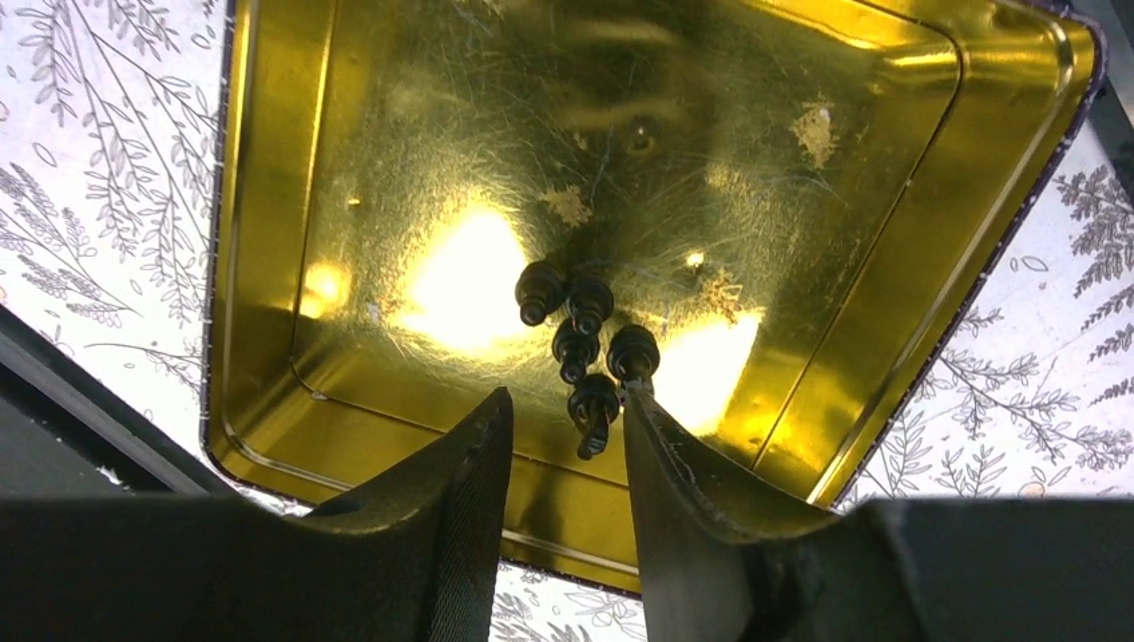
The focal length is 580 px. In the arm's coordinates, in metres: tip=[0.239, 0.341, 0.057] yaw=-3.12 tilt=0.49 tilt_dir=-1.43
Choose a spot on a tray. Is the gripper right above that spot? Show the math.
Tray: at (738, 143)
Spot straight below the gripper: (578, 342)
Offset right in the image: about 0.046 m
Offset up in the image: about 0.059 m
Image right, in the arm's axes = (cos(yaw), sin(yaw)) = (cos(-3.12), sin(-3.12)) = (-1.000, -0.022)
Image up, in the arm's axes = (-sin(yaw), cos(yaw)) = (0.022, -1.000)
Move = offset right * image right + offset up * image up = 0.046 * (-1.000, -0.022) + 0.059 * (0.022, -1.000) = (-0.045, -0.060) m
Goal = tip + move = (0.239, 0.341) + (-0.045, -0.060) = (0.194, 0.281) m
Length of the move = sqrt((-0.045)^2 + (-0.060)^2) = 0.075 m
Lined up (within 0.02 m)? 0.075 >= 0.02, so no
